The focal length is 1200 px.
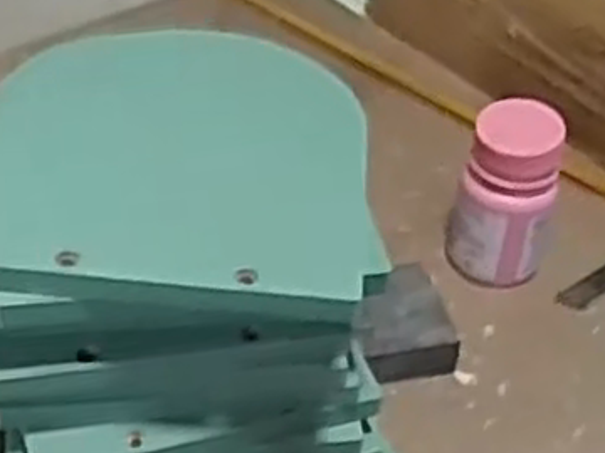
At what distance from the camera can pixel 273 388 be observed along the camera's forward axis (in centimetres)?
49.4

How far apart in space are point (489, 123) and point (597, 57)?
0.179 m

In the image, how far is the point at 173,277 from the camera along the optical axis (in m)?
0.432

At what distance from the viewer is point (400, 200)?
0.843 m

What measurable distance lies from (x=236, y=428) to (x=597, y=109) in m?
0.470

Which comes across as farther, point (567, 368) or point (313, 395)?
point (567, 368)

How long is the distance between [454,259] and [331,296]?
331 mm

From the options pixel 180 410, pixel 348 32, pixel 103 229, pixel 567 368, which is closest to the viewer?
pixel 103 229

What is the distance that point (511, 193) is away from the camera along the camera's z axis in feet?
2.313

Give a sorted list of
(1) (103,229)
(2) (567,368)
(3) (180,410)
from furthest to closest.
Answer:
1. (2) (567,368)
2. (3) (180,410)
3. (1) (103,229)

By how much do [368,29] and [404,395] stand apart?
39.0cm

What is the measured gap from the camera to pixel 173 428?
0.489m

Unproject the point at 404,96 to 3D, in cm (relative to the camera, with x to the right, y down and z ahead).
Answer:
(7.7, -9.9, 91.5)

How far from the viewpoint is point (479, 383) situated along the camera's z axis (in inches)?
26.66

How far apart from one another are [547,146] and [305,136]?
0.788 ft

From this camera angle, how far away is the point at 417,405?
26.00 inches

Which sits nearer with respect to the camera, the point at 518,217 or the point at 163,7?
the point at 518,217

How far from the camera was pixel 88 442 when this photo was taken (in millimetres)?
482

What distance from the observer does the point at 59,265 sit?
1.410 feet

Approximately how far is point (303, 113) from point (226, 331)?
0.102 metres

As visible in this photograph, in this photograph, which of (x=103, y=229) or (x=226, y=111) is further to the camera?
(x=226, y=111)

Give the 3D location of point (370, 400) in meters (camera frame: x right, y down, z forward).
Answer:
(0.029, 0.074, 0.507)

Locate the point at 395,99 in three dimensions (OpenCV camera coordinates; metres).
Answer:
(0.071, -0.096, 0.914)
